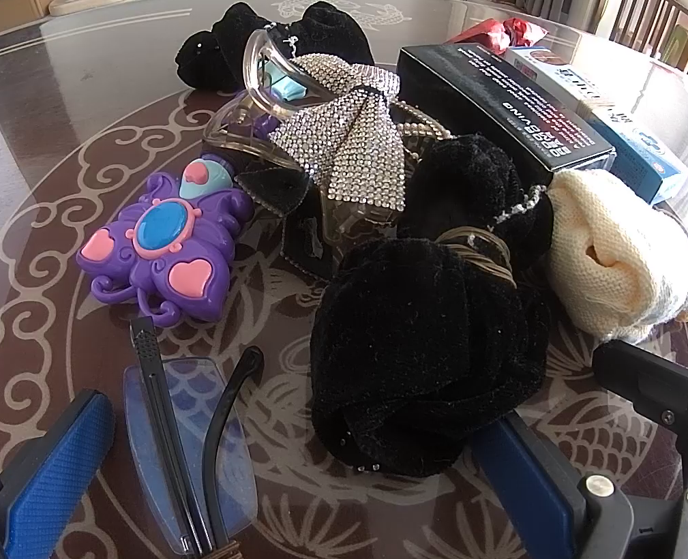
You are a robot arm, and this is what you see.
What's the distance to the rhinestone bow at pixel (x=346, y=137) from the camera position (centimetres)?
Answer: approx. 11.3cm
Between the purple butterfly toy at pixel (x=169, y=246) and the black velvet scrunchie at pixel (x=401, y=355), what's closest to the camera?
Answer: the black velvet scrunchie
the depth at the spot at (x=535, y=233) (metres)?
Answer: approx. 0.115m
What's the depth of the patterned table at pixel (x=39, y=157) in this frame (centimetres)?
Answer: approx. 16.3cm
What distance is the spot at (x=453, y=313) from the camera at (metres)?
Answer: approx. 0.091m
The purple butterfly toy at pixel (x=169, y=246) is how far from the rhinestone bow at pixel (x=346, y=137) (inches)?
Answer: approx. 2.4in
